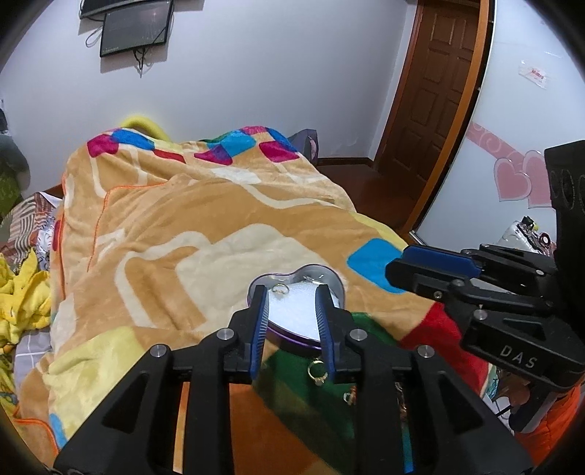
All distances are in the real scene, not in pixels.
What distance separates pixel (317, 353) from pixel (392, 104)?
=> Straight-line distance, pixel (317, 353) to pixel (392, 104): 2.17 m.
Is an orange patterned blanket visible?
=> Yes
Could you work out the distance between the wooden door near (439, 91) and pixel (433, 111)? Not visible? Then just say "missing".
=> The straight-line distance between the wooden door near (439, 91) and pixel (433, 111) is 0.19 m.
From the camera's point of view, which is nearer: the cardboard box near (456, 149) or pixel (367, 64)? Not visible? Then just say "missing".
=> missing
